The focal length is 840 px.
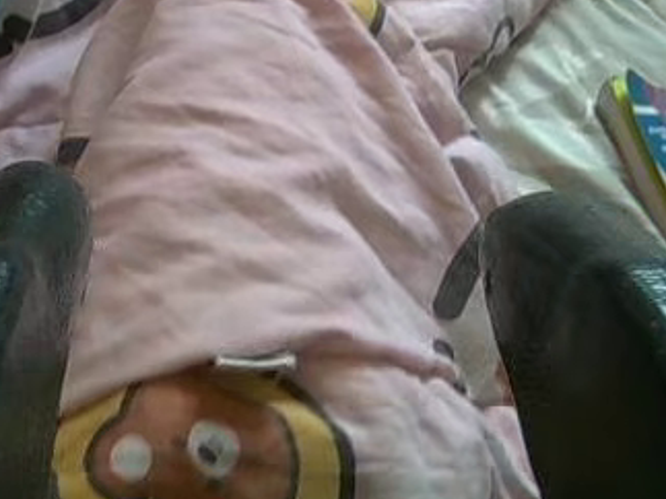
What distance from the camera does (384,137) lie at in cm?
30.1

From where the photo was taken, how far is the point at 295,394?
0.713 ft

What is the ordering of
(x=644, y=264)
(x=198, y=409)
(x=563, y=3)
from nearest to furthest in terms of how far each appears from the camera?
(x=644, y=264) < (x=198, y=409) < (x=563, y=3)

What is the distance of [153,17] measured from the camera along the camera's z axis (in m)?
0.30

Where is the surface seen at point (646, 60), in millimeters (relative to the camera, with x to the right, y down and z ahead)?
(165, -102, 457)

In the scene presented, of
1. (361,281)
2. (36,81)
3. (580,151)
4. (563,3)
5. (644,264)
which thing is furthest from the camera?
(563,3)

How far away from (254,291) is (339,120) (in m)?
0.09

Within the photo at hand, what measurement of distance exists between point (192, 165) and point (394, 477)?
104 mm

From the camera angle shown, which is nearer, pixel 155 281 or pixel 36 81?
pixel 155 281

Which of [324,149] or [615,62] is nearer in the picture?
[324,149]

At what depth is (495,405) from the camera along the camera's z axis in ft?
0.97

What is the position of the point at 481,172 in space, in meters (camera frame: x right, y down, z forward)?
(0.055, -0.030, 0.323)

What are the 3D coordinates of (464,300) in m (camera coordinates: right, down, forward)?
(0.043, 0.017, 0.293)

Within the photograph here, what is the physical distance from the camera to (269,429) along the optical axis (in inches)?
8.24

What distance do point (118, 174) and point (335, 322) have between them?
0.263 feet

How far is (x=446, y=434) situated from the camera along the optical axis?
0.798 ft

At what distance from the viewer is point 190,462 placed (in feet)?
0.65

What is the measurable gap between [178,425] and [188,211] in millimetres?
64

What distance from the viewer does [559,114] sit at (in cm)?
41.3

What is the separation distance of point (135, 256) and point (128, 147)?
4.3 centimetres

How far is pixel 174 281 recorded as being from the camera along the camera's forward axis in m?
0.22

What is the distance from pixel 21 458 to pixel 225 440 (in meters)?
0.14

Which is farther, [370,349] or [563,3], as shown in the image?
[563,3]
